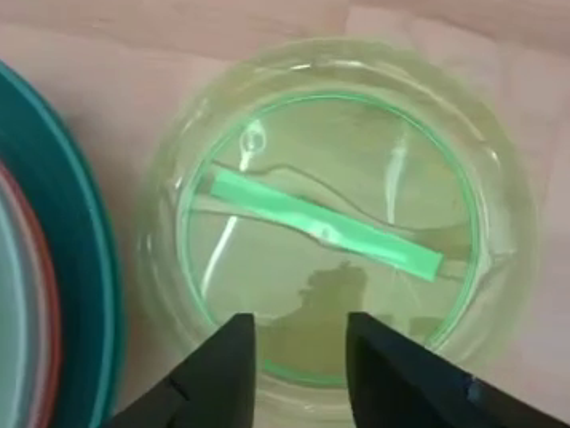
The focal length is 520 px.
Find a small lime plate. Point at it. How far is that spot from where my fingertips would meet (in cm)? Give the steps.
Where the fingertips would meet: pixel (297, 332), depth ≈ 10.9 cm
Small lime plate: pixel (334, 225), depth ≈ 21.5 cm
Ahead = object depth - fingertip depth = 21.5 - 10.9 = 10.6 cm
Right of the fingertips ≈ 2.6 cm
Down from the fingertips ≈ -2.6 cm
Distance = √(ahead² + right² + down²) = √(10.6² + 2.6² + (-2.6)²) = 11.2 cm
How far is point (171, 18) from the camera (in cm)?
24.0
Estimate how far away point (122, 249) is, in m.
0.23
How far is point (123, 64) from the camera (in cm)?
23.9
